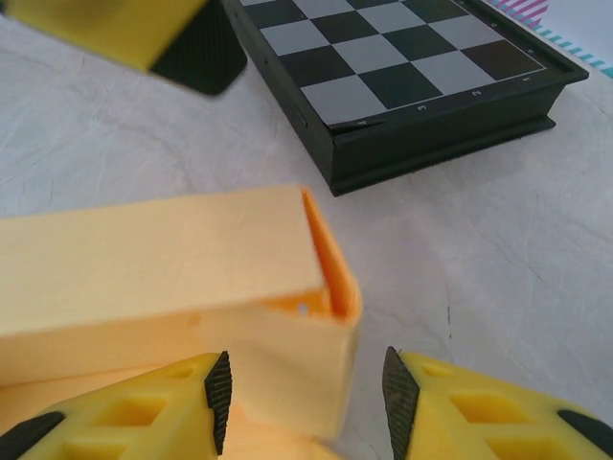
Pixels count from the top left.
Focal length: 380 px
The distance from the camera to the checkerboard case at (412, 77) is 241 millimetres.
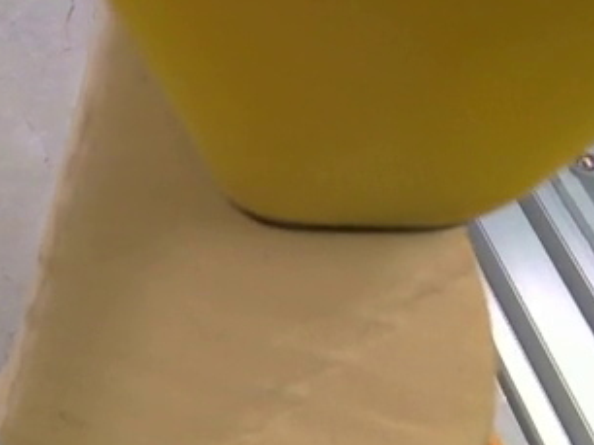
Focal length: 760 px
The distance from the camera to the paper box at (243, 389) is 56 millimetres.
